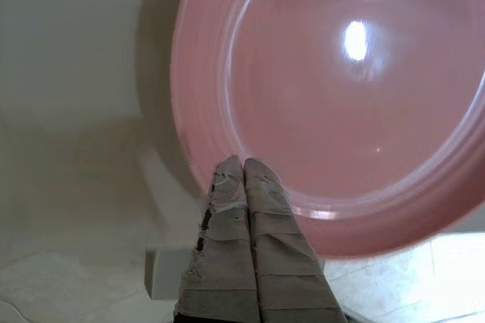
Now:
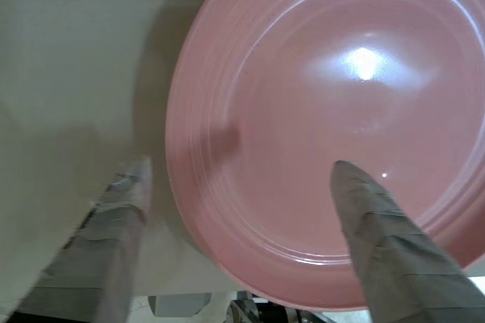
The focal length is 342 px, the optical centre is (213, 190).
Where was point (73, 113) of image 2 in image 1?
[74, 53]
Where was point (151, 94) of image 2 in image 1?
[152, 35]
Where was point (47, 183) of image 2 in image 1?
[47, 127]
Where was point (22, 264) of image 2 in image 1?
[22, 214]
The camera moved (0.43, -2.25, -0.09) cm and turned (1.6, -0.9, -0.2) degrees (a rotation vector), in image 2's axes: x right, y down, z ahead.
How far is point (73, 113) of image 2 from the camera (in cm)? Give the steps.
Match in image 1: (74, 53)
Lens distortion: small
Without the rotation = (74, 53) rotated by (-1.6, 0.9, 0.2) degrees = (82, 64)
Shift in y = 64 - 113 = -49 px
Pixels from centre = 64 - 190 = -126 px
Depth = (focal length * move down - pixels from centre * move ahead) / shift = (342 * (-2.25) - (-126) * (-0.09)) / (-49) = (-769.5 - 11.34) / (-49) = -780.84 / (-49) = 15.9 cm
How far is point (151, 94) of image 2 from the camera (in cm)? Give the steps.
Match in image 1: (152, 35)
Lens distortion: small
Without the rotation = (152, 35) rotated by (-1.6, 0.9, 0.2) degrees = (159, 47)
Shift in y = 47 - 94 = -47 px
Pixels from centre = 47 - 190 = -143 px
Depth = (focal length * move down - pixels from centre * move ahead) / shift = (342 * (-2.25) - (-143) * (-0.09)) / (-47) = (-769.5 - 12.87) / (-47) = -782.37 / (-47) = 16.6 cm
